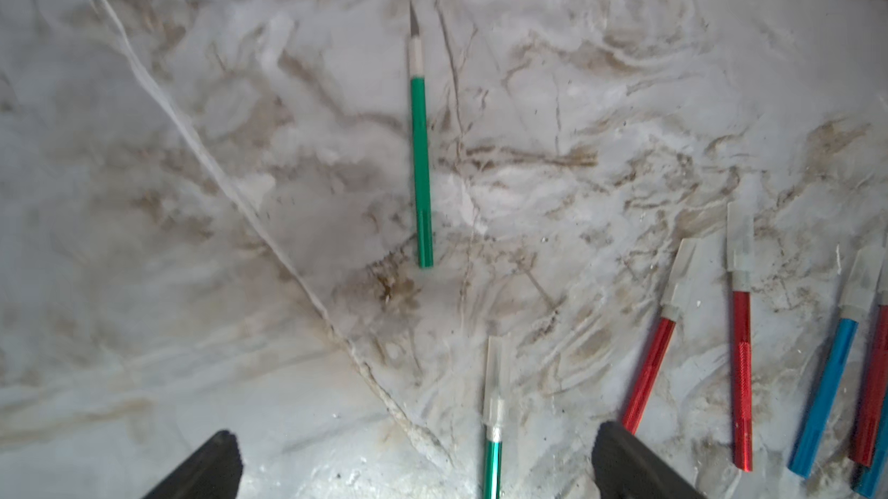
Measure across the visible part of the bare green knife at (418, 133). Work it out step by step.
Real span ≈ 13.6 cm
Endpoints: (412, 3), (426, 268)
Apparent span = sqrt((426 - 412)^2 + (268 - 3)^2) = 265 px
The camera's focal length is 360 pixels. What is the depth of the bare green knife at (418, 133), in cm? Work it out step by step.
Distance = focal length * real span / apparent span = 360 * 13.6 / 265 = 18.5 cm
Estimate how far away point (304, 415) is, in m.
0.174
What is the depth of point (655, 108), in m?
0.220
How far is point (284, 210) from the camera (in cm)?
18.0
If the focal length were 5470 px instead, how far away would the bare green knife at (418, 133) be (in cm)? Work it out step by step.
Distance = focal length * real span / apparent span = 5470 * 13.6 / 265 = 280.7 cm
